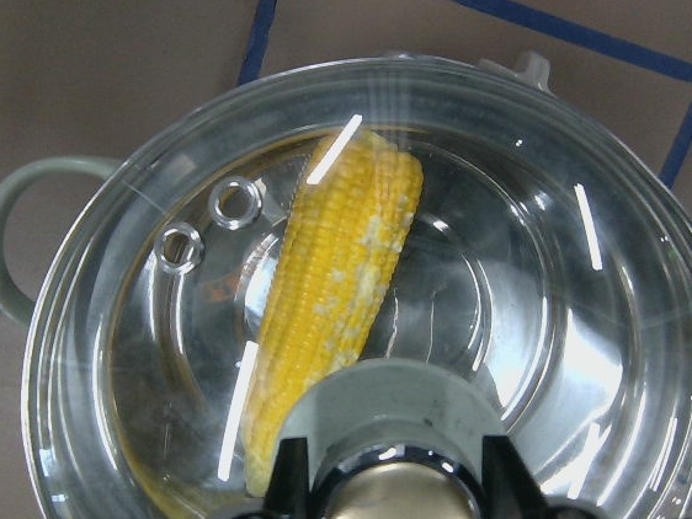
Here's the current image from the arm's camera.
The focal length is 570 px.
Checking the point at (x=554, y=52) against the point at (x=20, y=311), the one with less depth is the point at (x=20, y=311).
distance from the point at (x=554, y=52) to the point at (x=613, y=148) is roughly 135 mm
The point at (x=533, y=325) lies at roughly 286 mm from the camera.
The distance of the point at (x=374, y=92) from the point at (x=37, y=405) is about 157 mm.
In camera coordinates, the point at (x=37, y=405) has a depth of 191 mm.
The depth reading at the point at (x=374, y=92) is 202 mm.
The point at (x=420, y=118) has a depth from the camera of 206 mm.
